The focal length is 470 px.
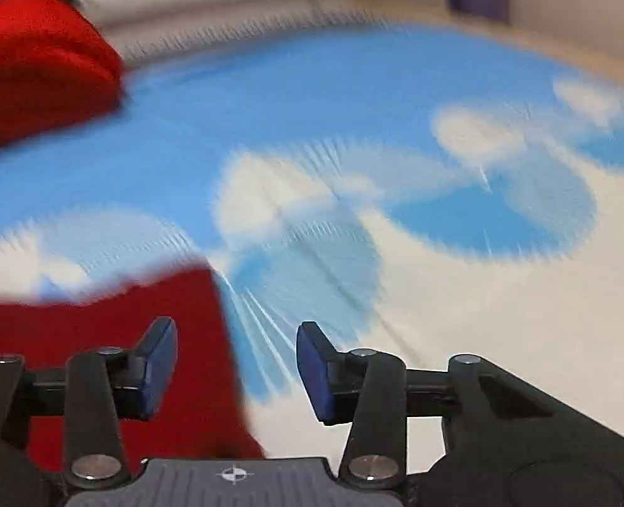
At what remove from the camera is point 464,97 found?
0.688 metres

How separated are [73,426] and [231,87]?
793 mm

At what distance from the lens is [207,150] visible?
0.580m

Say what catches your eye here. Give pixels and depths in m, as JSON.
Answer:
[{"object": "red garment", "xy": [42, 328], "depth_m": 0.292}]

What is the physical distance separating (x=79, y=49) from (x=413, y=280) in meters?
0.627

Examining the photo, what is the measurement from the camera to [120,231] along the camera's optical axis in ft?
1.448

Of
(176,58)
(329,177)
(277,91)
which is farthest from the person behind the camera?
(176,58)

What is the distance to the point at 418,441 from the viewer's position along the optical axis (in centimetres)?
23.0

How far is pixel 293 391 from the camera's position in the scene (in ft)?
0.923

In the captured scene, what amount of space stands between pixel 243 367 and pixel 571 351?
0.737ft

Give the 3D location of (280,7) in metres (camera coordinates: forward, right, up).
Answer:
(1.238, -0.073, 0.712)

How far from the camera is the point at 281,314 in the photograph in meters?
0.337

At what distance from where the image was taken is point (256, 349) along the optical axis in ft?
1.021

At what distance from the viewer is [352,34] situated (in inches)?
42.17

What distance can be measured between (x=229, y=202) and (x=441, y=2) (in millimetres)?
1190

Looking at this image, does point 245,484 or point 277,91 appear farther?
point 277,91

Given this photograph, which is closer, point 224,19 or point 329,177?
point 329,177

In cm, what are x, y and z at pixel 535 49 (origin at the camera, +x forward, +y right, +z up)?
(88.0, 50.6, 42.7)
